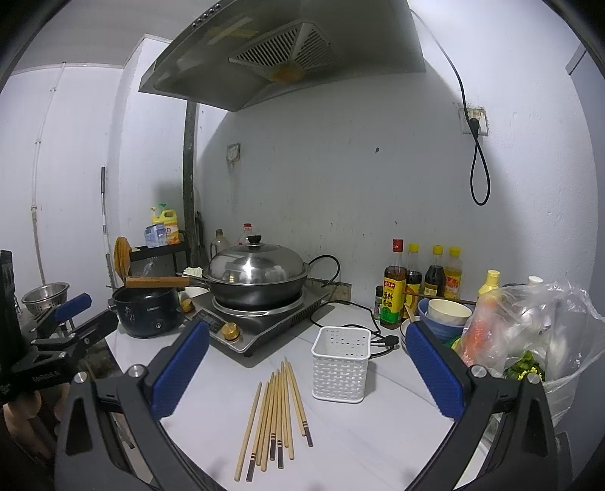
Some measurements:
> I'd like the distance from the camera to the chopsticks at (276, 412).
approximately 13.6in
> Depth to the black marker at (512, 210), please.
can't see any black marker
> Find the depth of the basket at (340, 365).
approximately 13.9in
